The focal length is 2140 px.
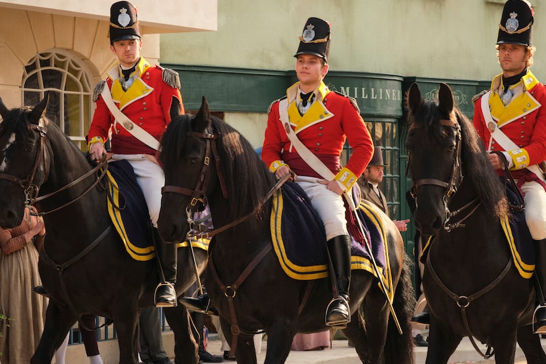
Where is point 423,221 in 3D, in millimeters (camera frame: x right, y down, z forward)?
(933, 243, 13258)

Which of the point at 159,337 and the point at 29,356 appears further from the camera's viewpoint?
the point at 159,337

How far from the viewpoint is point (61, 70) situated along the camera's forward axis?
88.4 ft

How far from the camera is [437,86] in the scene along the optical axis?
123 feet

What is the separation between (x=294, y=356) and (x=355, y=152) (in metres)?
10.3

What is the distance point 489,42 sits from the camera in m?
39.8

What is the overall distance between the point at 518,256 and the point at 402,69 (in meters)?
22.6

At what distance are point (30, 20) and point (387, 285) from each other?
992 centimetres

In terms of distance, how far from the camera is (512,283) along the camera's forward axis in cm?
1486

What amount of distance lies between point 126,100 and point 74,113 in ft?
29.2

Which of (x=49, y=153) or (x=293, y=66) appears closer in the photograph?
(x=49, y=153)

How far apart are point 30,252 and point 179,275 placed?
136 inches

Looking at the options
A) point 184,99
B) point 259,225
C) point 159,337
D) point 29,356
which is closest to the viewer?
point 259,225

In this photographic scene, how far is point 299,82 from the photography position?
16713mm

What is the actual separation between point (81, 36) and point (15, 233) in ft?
20.1

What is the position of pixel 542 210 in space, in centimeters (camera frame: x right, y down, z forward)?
(194, 21, 1536)

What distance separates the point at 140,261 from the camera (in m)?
17.5

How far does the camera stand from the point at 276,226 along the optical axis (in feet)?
48.9

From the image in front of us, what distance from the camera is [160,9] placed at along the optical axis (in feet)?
89.3

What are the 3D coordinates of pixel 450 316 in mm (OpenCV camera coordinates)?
(1223, 928, 14768)

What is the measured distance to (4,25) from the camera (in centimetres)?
2538

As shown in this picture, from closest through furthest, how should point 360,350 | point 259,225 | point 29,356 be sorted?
point 259,225, point 360,350, point 29,356

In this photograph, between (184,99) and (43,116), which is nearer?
(43,116)
